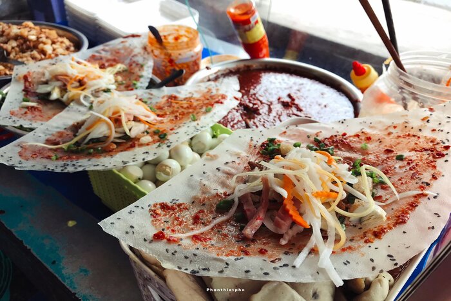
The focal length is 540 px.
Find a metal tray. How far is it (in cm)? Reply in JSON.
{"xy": [284, 67], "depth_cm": 106.5}
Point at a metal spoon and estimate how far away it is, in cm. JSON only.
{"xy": [167, 79], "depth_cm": 94.8}
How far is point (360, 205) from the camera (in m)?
0.629
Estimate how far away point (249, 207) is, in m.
0.643
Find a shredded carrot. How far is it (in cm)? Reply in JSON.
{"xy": [291, 203], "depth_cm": 62.6}
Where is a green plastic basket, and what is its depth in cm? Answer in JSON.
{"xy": [122, 185], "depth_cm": 73.7}
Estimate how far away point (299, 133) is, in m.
0.753
